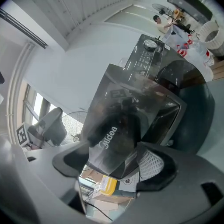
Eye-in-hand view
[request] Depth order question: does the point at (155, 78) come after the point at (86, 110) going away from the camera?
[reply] No.
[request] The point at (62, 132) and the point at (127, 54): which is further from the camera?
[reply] The point at (127, 54).
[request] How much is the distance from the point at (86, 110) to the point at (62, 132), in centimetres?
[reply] 90 centimetres.
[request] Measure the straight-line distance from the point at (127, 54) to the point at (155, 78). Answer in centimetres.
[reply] 114 centimetres.
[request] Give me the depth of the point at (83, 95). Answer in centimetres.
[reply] 105 centimetres.
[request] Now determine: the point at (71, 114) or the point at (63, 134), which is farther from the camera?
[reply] The point at (71, 114).
